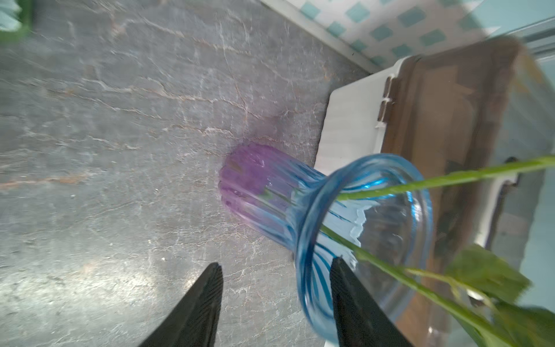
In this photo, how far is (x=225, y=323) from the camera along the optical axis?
319mm

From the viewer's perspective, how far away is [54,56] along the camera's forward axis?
0.20 meters

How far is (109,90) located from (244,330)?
15.43 inches

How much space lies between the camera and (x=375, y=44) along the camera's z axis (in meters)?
0.38

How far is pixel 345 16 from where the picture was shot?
33.4cm

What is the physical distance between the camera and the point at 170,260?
27.3cm

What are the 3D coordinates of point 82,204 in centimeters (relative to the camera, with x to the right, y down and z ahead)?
(-22.2, 3.9, 22.5)

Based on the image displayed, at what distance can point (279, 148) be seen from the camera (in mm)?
329

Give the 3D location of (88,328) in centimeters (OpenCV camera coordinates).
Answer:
(-22.8, 18.6, 24.0)

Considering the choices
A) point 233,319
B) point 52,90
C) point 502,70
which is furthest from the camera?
point 233,319

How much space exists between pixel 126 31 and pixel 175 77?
0.215 ft

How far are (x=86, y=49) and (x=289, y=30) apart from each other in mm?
269

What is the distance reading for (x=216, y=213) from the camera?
29.4 cm

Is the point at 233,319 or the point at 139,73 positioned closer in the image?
the point at 139,73

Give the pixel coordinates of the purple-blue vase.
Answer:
(346, 210)

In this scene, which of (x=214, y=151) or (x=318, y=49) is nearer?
(x=214, y=151)

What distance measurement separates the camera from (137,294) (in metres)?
0.26

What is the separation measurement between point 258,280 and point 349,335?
0.29 metres
